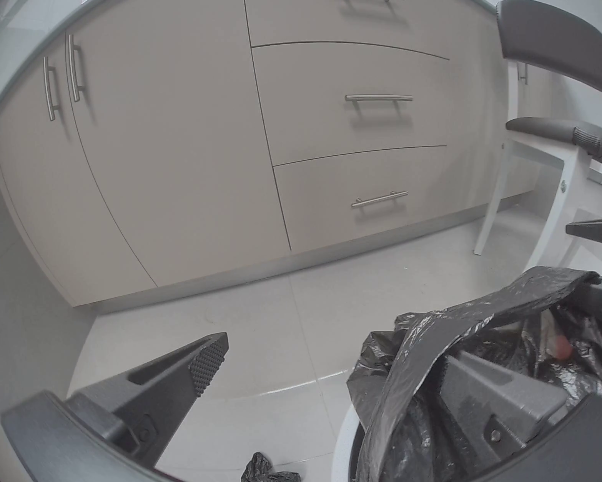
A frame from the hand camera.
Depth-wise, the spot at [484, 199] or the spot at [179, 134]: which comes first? It's the spot at [179, 134].
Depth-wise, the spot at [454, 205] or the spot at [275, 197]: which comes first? It's the spot at [275, 197].
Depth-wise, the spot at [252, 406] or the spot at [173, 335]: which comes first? It's the spot at [252, 406].
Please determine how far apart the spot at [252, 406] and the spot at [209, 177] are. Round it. About 45 cm.
